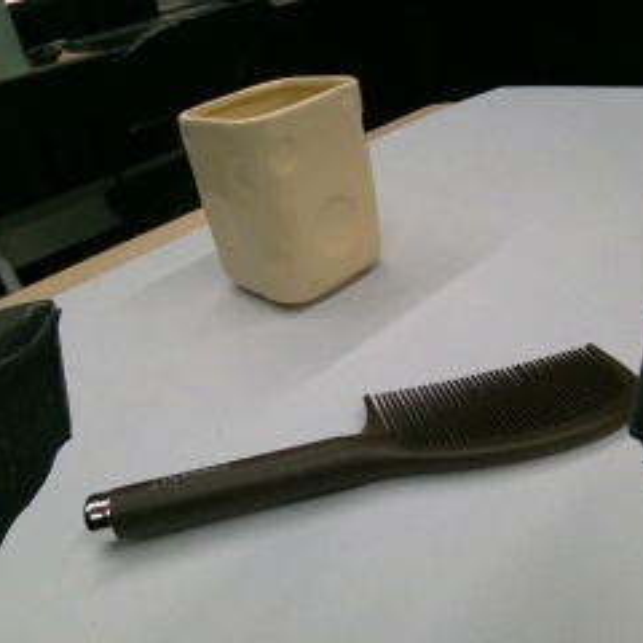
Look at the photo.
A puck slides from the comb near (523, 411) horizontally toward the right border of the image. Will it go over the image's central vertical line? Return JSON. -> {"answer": "no"}
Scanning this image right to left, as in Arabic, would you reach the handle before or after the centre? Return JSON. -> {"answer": "after"}
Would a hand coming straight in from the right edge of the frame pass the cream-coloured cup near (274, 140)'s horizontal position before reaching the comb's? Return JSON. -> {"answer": "no"}
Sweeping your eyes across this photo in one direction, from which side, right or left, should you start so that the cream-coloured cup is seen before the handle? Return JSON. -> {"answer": "right"}
